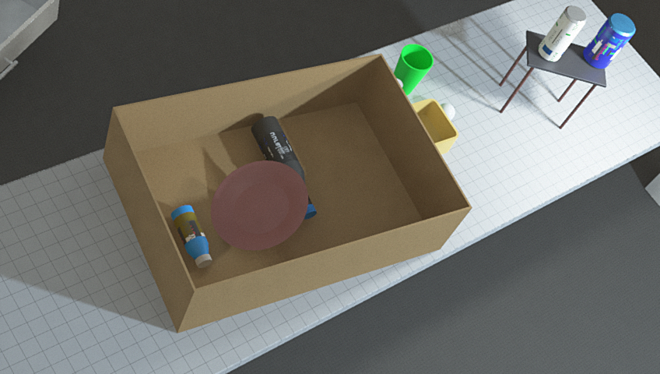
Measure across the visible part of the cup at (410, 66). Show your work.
True size: about 6.9 cm
Opposite edges: (399, 58), (423, 77)
Size in the image = sqrt((423 - 399)^2 + (77 - 58)^2) = 31 px
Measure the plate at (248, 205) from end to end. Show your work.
True size: about 19.6 cm
Opposite edges: (211, 205), (307, 205)
Size in the image = 307 - 211 = 96 px
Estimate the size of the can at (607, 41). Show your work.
True size: about 13.1 cm
Opposite edges: (590, 65), (627, 17)
Size in the image = sqrt((627 - 590)^2 + (65 - 17)^2) = 61 px
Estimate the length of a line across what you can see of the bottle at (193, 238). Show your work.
True size: about 12.8 cm
Opposite edges: (179, 207), (206, 266)
Size in the image = sqrt((206 - 179)^2 + (266 - 207)^2) = 65 px
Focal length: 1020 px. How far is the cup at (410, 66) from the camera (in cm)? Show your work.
Depth = focal length * true size / size in the image = 1020 * 6.9 / 31 = 227.0 cm
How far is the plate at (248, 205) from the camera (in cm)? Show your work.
Depth = focal length * true size / size in the image = 1020 * 19.6 / 96 = 208.2 cm
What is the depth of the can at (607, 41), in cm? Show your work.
Depth = focal length * true size / size in the image = 1020 * 13.1 / 61 = 219.0 cm
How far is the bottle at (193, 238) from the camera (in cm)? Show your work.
Depth = focal length * true size / size in the image = 1020 * 12.8 / 65 = 200.9 cm
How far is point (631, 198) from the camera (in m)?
3.241
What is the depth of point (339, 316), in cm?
269.3
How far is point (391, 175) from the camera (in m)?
2.213
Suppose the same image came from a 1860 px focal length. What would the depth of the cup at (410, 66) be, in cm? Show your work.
Depth = focal length * true size / size in the image = 1860 * 6.9 / 31 = 414.0 cm
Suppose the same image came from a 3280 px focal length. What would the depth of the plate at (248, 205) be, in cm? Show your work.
Depth = focal length * true size / size in the image = 3280 * 19.6 / 96 = 669.7 cm
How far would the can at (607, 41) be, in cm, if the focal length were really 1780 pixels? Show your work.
Depth = focal length * true size / size in the image = 1780 * 13.1 / 61 = 382.3 cm
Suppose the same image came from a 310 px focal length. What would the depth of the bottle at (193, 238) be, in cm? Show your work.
Depth = focal length * true size / size in the image = 310 * 12.8 / 65 = 61.0 cm
